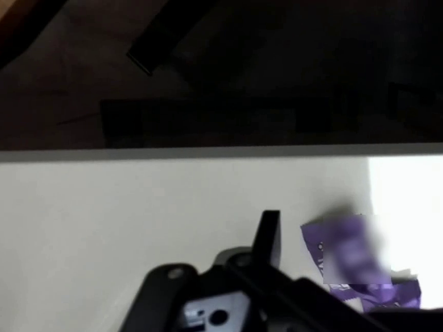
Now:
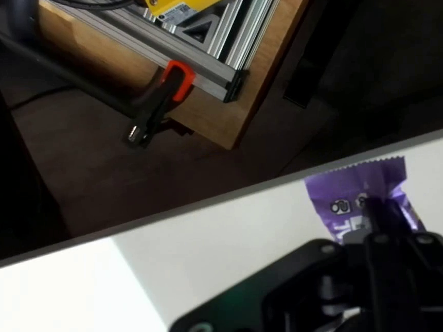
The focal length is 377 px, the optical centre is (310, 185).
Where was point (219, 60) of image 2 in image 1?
out of view
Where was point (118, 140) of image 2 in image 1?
out of view
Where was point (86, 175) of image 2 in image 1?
out of view
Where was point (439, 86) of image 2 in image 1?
[298, 96]
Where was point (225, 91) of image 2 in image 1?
out of view
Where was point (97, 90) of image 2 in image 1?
out of view
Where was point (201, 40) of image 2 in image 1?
out of view
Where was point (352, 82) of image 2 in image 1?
[214, 65]
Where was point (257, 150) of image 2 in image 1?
[92, 104]
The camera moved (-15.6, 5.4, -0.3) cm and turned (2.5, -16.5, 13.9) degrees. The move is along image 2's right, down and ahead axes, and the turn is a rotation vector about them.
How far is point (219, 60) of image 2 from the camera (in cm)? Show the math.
Match in image 1: out of view, so can't triangulate
Estimated depth: about 43.8 cm
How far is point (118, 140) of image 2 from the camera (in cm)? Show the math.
Match in image 1: out of view, so can't triangulate
Estimated depth: about 134.8 cm
